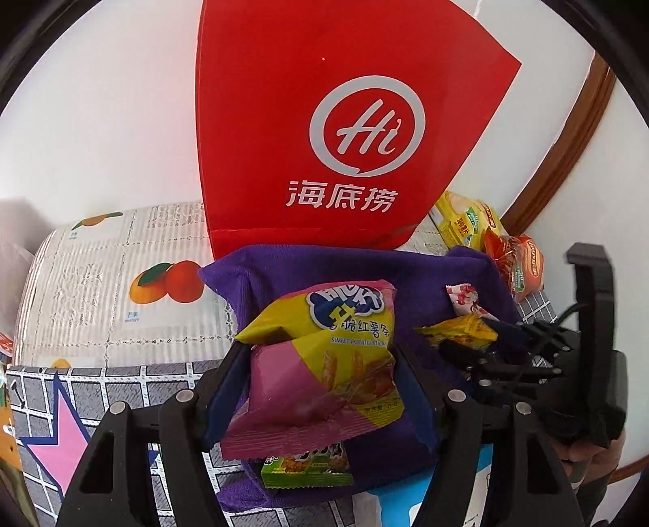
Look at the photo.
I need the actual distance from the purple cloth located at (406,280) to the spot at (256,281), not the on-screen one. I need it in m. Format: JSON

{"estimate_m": 0.160}

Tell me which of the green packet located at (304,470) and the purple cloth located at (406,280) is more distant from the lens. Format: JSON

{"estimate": "purple cloth"}

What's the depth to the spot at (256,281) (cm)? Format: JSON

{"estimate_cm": 20.1}

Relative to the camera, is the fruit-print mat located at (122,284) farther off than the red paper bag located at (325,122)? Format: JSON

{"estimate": true}

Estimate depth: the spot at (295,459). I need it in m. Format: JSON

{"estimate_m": 0.113}

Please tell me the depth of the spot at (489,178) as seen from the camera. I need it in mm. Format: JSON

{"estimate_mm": 390}

